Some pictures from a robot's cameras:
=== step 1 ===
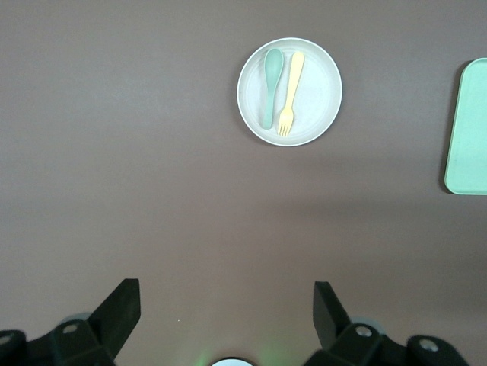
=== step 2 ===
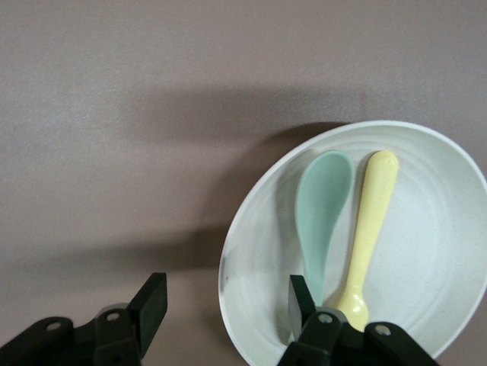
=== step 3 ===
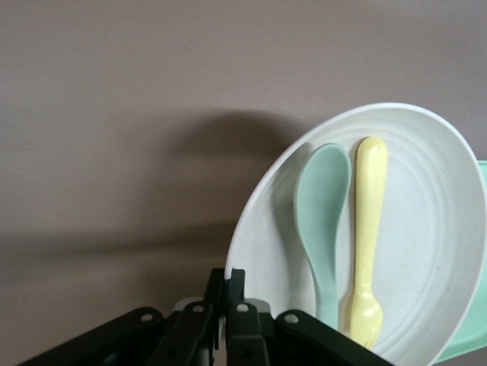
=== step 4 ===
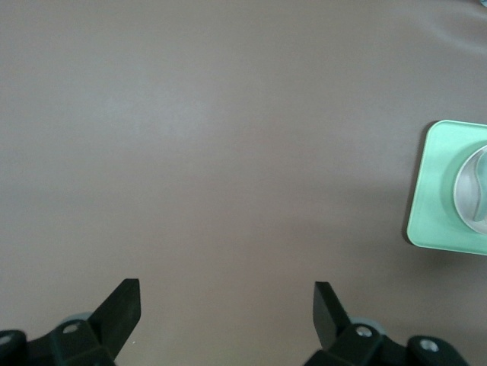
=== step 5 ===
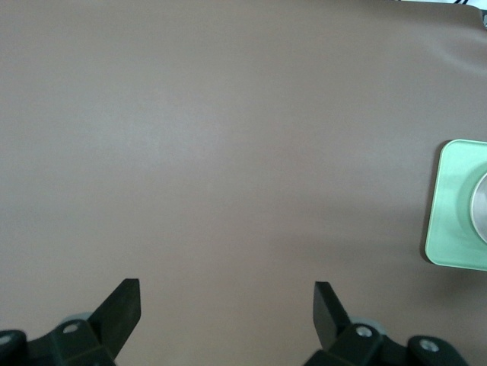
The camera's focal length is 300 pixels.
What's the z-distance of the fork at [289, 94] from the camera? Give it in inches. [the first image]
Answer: Estimated at 23 inches.
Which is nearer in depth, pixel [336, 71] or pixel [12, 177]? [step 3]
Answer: Pixel [12, 177], it seems.
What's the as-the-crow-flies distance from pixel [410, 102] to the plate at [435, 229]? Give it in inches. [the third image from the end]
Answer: Approximately 6 inches.
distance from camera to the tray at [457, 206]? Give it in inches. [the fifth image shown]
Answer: About 24 inches.
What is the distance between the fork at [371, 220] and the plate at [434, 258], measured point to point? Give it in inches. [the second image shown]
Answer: Close to 3 inches.
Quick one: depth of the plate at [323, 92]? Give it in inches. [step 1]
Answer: I'd say 23 inches.
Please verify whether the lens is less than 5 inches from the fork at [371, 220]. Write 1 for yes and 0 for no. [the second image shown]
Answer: 0
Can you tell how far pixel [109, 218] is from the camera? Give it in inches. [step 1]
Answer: Around 25 inches.
